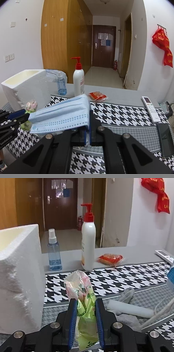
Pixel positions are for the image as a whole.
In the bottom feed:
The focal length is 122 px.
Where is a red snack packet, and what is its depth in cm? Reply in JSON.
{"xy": [110, 258], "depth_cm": 40.5}
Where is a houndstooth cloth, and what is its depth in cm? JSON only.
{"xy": [124, 279], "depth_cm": 34.7}
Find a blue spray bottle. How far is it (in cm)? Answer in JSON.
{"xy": [54, 253], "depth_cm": 35.2}
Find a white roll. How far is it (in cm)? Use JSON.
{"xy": [130, 310], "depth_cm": 22.7}
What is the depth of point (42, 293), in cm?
26.5
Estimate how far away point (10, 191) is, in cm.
88.3
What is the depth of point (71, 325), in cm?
7.6
